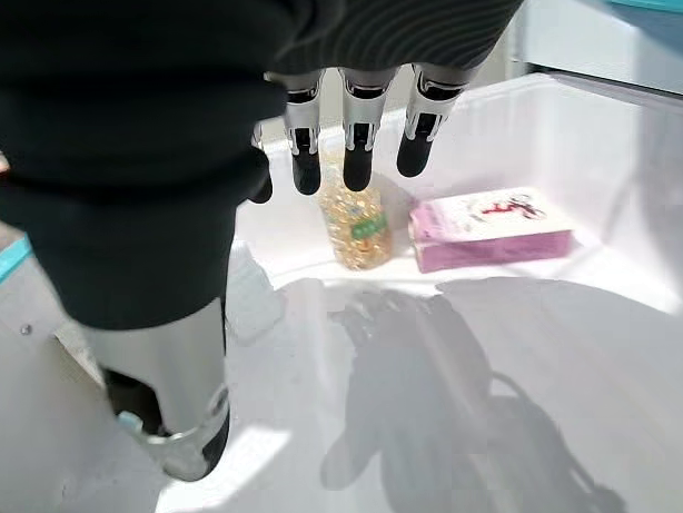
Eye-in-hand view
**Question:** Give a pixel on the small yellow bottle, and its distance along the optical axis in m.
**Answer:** [356, 225], 0.272 m

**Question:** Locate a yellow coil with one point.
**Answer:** not in the image

